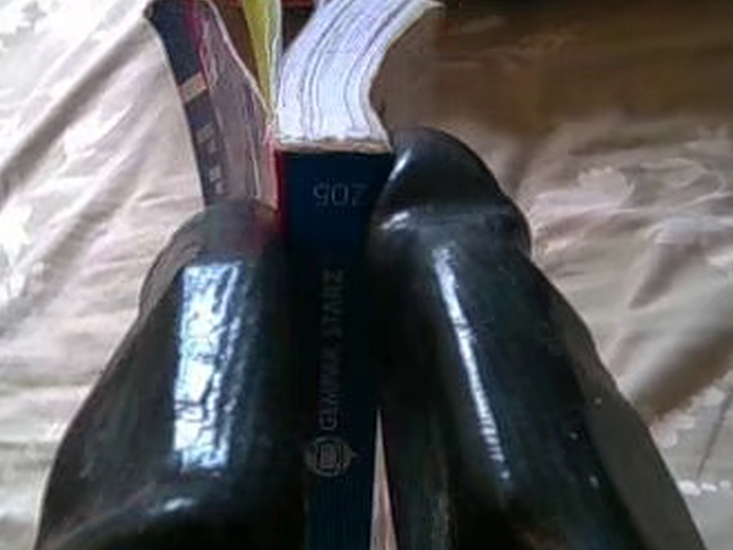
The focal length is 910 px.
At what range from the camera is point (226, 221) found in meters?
0.080

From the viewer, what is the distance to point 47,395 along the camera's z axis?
0.530 metres

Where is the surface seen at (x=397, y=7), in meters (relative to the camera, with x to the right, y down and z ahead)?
(0.004, -0.035, 0.113)

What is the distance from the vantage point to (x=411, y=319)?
0.231 feet

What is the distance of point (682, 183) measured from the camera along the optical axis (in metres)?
0.509

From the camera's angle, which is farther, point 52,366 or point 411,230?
point 52,366

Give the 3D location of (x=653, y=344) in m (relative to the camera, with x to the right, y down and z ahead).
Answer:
(0.140, 0.034, 0.447)

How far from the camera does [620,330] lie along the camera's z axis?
45.8 cm

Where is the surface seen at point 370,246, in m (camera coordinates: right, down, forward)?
(0.000, -0.003, 0.080)

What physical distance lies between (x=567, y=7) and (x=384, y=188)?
0.579 meters

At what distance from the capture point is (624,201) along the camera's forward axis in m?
0.510

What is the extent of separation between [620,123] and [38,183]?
1.406ft

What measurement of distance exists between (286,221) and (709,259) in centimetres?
42.8

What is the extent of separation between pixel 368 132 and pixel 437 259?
21 millimetres

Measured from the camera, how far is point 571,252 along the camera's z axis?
0.498 meters

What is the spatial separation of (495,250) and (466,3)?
0.619 m

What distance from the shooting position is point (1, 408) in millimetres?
533

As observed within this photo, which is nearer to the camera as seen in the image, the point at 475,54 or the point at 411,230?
the point at 411,230

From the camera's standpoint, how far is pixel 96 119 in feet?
2.300

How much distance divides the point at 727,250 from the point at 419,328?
0.444m
